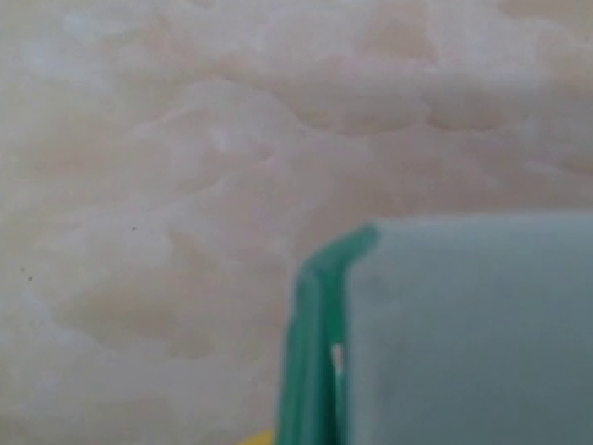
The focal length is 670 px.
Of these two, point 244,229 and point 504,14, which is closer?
point 244,229

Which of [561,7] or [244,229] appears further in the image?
[561,7]

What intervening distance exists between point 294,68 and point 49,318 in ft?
0.293

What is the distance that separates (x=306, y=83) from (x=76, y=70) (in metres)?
0.061

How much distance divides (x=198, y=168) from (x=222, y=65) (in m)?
0.033

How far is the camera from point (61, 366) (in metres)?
0.145

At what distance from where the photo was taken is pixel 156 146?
0.558 feet

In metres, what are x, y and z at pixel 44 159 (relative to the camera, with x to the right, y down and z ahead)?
(-0.061, -0.015, 0.167)

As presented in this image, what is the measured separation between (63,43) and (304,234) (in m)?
0.086

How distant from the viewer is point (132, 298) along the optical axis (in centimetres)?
15.2

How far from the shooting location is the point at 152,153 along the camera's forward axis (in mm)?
169

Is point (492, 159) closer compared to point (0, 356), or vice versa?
point (0, 356)

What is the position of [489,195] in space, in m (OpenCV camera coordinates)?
(0.050, -0.007, 0.168)

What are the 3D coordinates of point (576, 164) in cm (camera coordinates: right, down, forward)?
(7.5, -1.5, 17.3)

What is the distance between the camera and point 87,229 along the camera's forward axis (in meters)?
0.159

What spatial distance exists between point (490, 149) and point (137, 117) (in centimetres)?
9.3

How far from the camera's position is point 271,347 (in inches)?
5.84

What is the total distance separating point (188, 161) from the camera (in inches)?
6.63

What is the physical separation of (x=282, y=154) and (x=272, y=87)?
0.85 inches

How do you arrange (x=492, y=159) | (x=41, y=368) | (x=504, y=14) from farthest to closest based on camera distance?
1. (x=504, y=14)
2. (x=492, y=159)
3. (x=41, y=368)

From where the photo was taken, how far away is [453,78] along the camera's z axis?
0.603 ft

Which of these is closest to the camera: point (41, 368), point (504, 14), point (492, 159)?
point (41, 368)

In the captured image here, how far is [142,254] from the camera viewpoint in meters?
0.157
